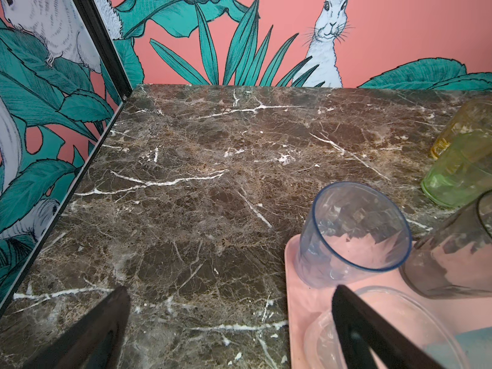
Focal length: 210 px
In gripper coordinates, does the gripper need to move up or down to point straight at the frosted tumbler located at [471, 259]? Down
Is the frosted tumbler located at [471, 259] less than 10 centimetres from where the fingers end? No
